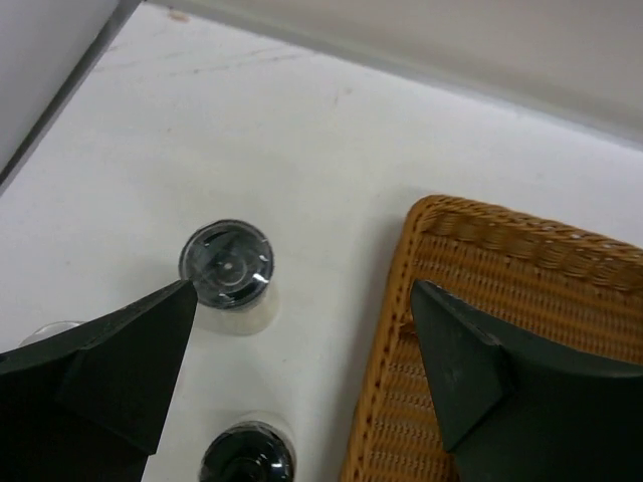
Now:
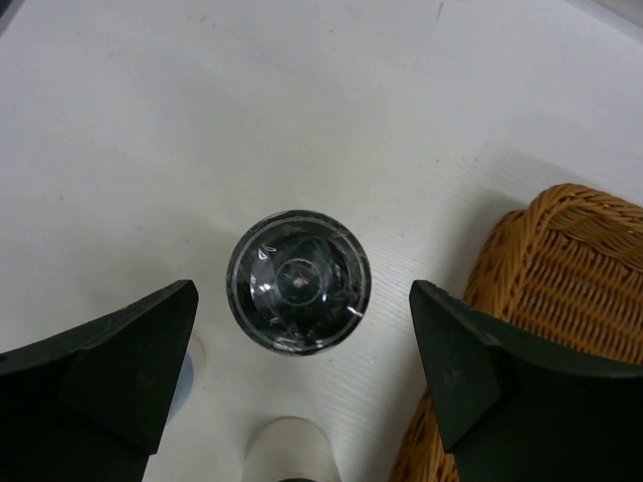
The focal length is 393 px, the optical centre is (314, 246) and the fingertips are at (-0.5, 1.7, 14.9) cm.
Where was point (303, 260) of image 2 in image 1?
[227, 250]
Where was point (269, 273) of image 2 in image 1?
[207, 261]
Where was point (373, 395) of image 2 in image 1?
[323, 384]
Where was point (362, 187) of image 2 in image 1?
[294, 226]
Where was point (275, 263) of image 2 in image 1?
[210, 253]
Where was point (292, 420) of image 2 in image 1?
[258, 412]
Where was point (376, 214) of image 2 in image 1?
[306, 245]
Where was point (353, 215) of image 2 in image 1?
[290, 246]
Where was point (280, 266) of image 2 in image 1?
[213, 255]
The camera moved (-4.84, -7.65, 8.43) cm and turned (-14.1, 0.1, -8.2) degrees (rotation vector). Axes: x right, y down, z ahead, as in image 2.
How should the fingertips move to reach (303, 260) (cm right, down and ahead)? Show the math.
Match in image 1: (227, 250)
Lens distortion: small
Corrected for the turn = (227, 250) rotated by (14.1, -0.1, 8.2) degrees = (231, 139)
Shift in y = 139 − 260 = -121 px
Pixels from centre = 139 − 246 = -107 px
Depth = (focal length × move down − pixels from centre × move ahead) / shift = (393 × (-7.65) − (-107) × 8.43) / (-121) = (-3006.45 − (-902.01)) / (-121) = -2104.44 / (-121) = 17.4 cm
Right of the camera = (x − centre x) × depth / focal length = (303 − 314) × 17.4 / 393 = -0.5 cm
Down from the camera = (y − centre y) × depth / focal length = (260 − 246) × 17.4 / 393 = 0.6 cm
From the fingertips = (right, down, depth) − fingertips = (-0.5, 0.6, 17.4) − (-0.5, 1.7, 14.9) = (0.0, -1.1, 2.5) cm
Would the fingertips close on that exact spot? no
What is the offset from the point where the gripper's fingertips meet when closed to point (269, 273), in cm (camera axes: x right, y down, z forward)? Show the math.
Match in image 1: (207, 261)
Lens distortion: small
Corrected for the turn = (207, 261) rotated by (14.1, -0.1, 8.2) degrees = (209, 147)
Shift in y = 147 − 273 = -126 px
Pixels from centre = 147 − 246 = -99 px
Depth = (focal length × move down − pixels from centre × move ahead) / shift = (393 × (-7.65) − (-99) × 8.43) / (-126) = (-3006.45 − (-834.57)) / (-126) = -2171.88 / (-126) = 17.2 cm
Right of the camera = (x − centre x) × depth / focal length = (269 − 314) × 17.2 / 393 = -2.0 cm
Down from the camera = (y − centre y) × depth / focal length = (273 − 246) × 17.2 / 393 = 1.2 cm
From the fingertips = (right, down, depth) − fingertips = (-2.0, 1.2, 17.2) − (-0.5, 1.7, 14.9) = (-1.5, -0.5, 2.3) cm
Would the fingertips close on that exact spot? no
